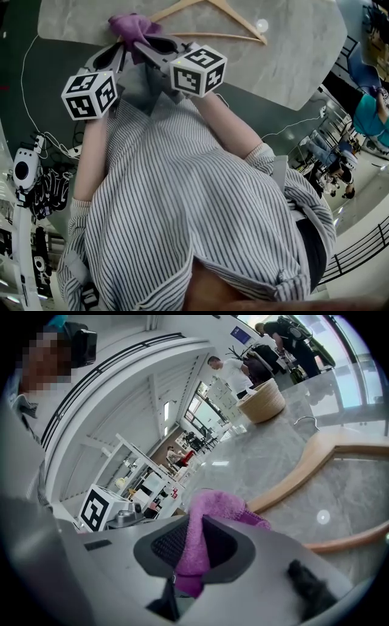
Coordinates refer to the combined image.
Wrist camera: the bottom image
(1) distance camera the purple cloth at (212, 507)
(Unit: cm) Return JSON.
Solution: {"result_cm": 10.3}
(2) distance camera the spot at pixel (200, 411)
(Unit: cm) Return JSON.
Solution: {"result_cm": 416.6}
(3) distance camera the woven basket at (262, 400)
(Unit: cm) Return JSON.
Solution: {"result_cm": 19.0}
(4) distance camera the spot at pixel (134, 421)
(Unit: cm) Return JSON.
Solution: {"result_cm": 245.5}
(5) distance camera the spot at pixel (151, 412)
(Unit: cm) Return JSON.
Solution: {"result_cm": 283.8}
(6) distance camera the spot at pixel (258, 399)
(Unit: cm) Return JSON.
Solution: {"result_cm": 19.4}
